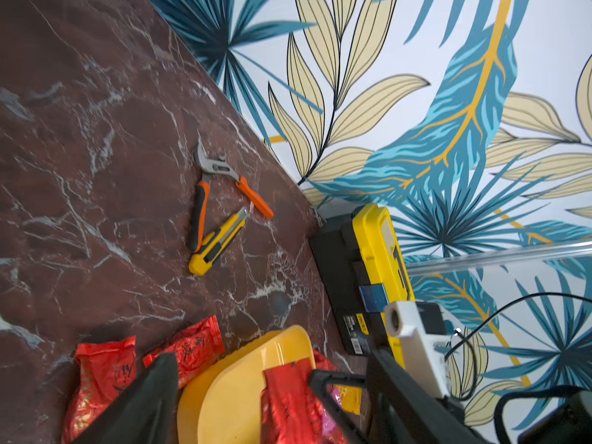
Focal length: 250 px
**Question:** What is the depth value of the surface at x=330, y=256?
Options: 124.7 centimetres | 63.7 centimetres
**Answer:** 63.7 centimetres

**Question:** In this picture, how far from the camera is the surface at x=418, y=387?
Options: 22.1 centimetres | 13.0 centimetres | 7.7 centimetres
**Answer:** 7.7 centimetres

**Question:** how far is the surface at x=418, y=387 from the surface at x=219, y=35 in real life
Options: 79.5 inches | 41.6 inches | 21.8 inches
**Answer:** 21.8 inches

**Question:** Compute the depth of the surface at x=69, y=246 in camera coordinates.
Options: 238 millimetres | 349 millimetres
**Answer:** 238 millimetres

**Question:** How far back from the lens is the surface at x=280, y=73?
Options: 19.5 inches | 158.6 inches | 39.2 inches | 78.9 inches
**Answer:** 19.5 inches

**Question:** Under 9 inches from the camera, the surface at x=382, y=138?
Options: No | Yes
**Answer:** No

